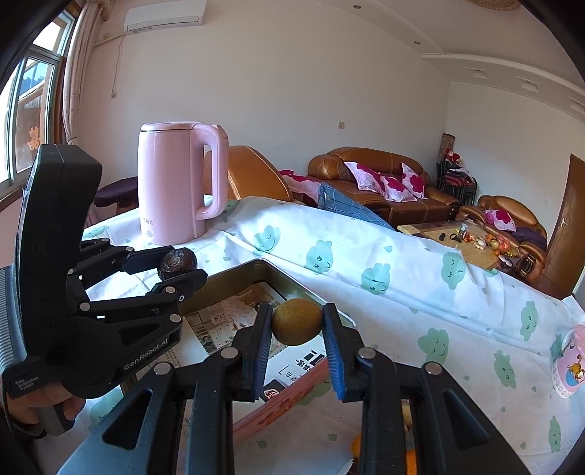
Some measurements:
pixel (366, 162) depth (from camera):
238.4 centimetres.
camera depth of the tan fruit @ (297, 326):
10.4 centimetres.
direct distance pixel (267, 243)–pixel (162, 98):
207.3 centimetres.
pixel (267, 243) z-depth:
37.4 centimetres.
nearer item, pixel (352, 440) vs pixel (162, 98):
Pixel (352, 440).
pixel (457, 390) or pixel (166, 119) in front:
Pixel (457, 390).
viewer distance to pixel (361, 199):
178.0 centimetres.
